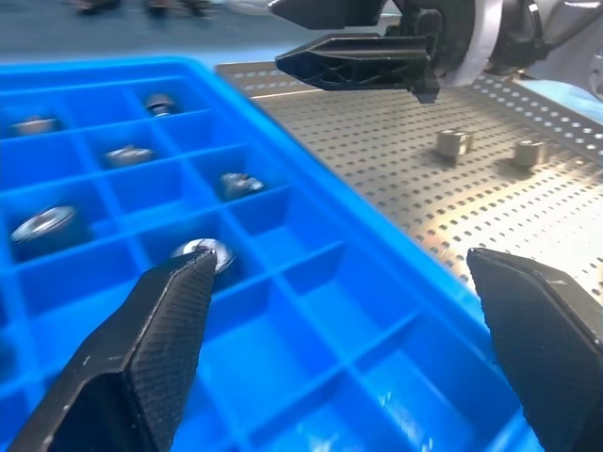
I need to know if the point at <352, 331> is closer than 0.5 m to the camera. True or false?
True.
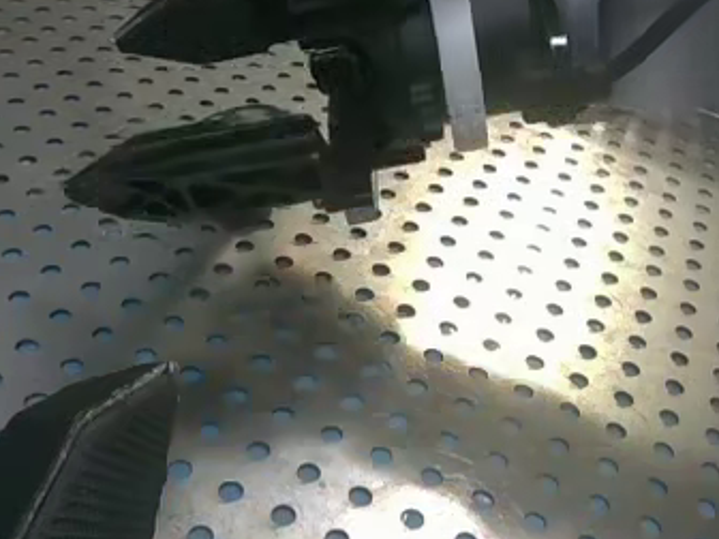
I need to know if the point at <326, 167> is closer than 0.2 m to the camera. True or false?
False.
